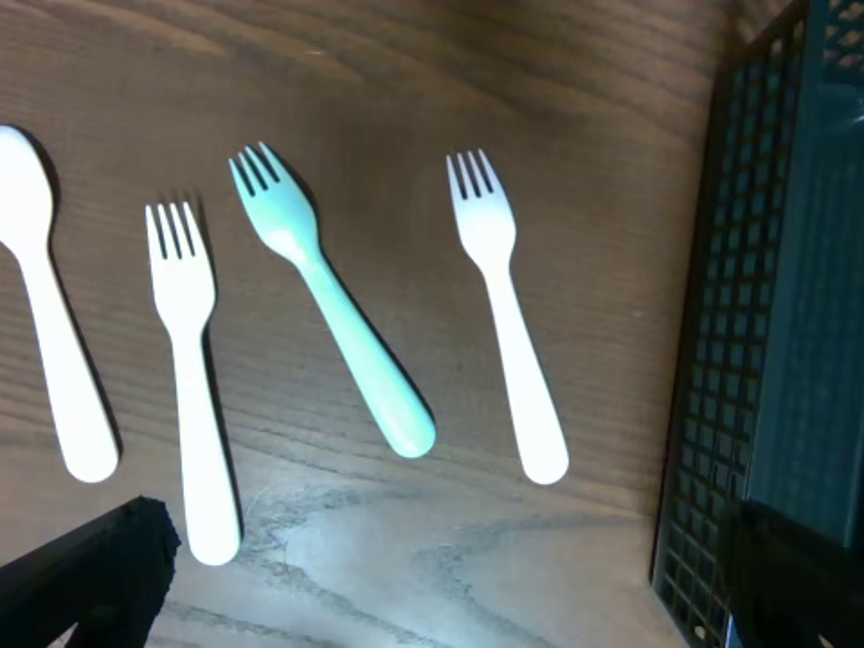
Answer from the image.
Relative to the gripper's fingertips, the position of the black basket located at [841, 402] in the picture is higher.
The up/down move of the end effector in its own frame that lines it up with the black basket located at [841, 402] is 89 mm down.
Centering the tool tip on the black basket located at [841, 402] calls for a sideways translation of 200 mm to the right.
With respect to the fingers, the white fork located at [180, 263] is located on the left.
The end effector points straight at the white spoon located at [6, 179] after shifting 188 mm to the left and 19 mm up.
